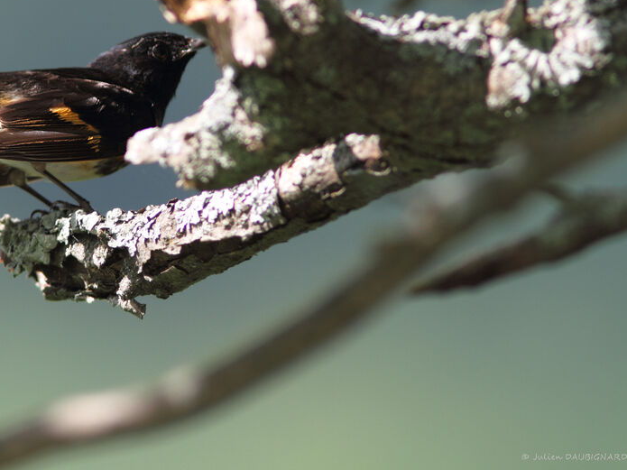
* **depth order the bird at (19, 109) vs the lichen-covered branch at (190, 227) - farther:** The bird
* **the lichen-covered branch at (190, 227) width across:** 0.019 meters
